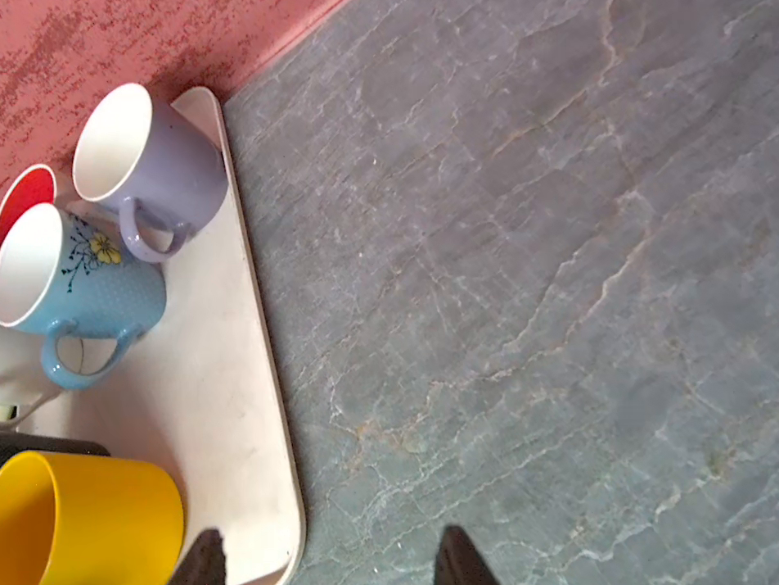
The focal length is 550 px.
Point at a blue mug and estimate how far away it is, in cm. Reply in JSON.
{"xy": [71, 285], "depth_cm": 36.3}
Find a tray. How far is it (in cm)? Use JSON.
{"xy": [186, 411], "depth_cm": 39.5}
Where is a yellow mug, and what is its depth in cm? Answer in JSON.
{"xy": [77, 537], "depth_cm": 29.0}
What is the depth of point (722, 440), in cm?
22.8
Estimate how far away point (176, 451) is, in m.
0.388
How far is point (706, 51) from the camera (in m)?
0.280
